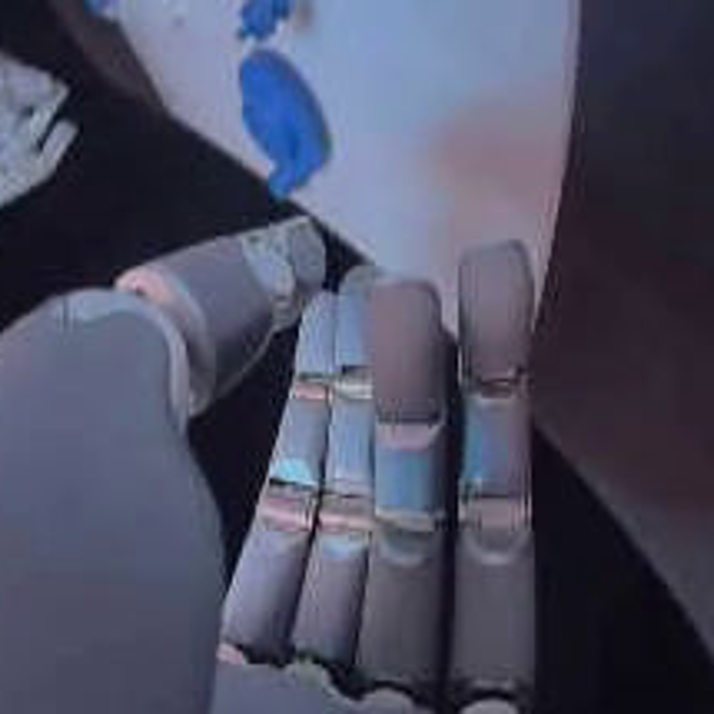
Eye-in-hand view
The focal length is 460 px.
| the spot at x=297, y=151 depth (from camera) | 8.5 in |
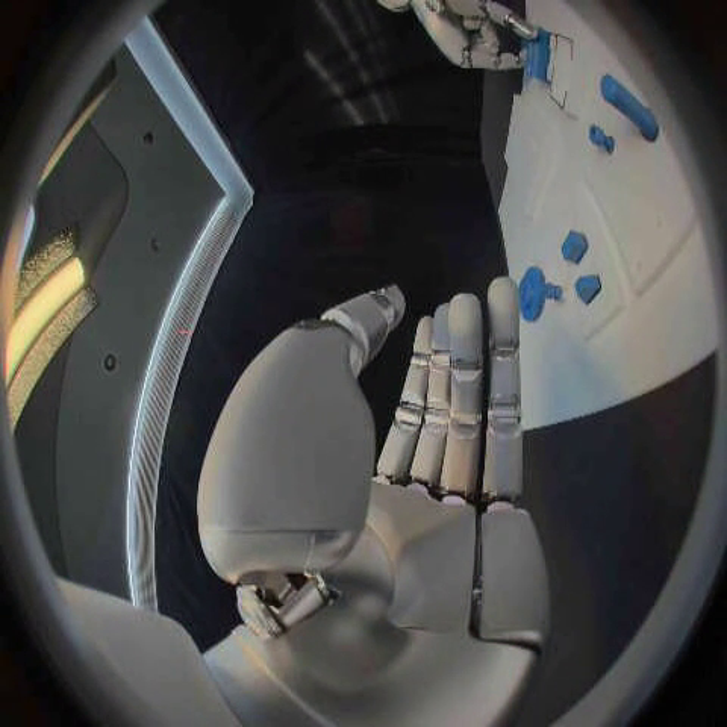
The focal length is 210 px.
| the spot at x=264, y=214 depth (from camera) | 50.2 in |
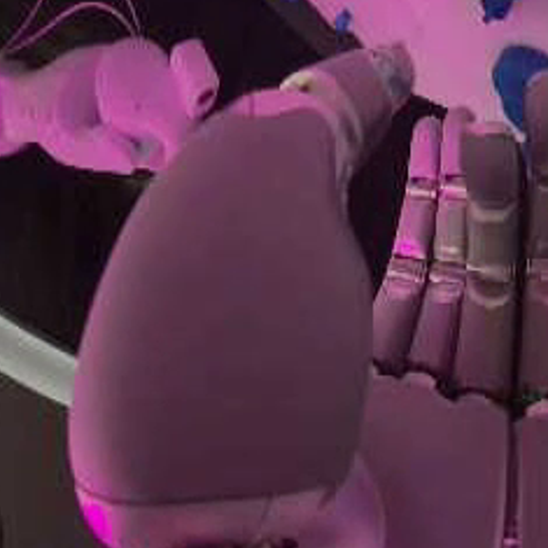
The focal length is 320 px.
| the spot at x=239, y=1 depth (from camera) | 21.9 in |
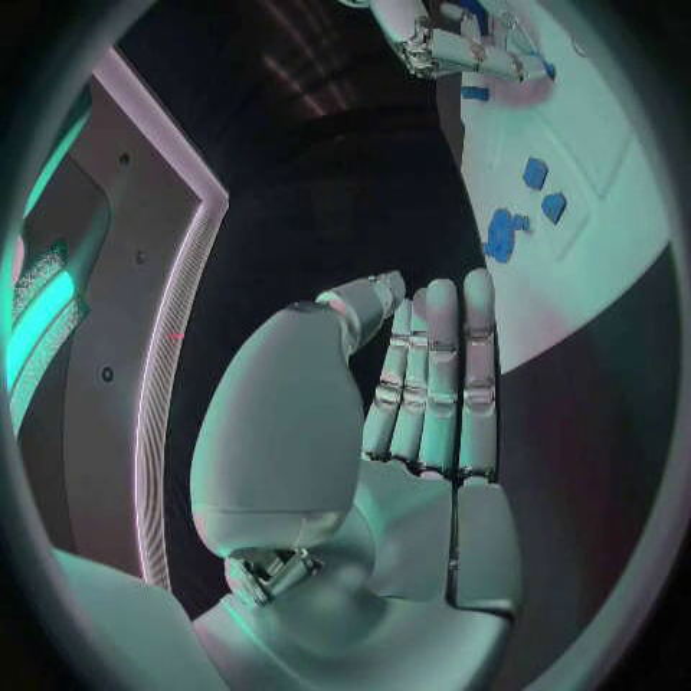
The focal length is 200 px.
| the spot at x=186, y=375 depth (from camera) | 44.2 in |
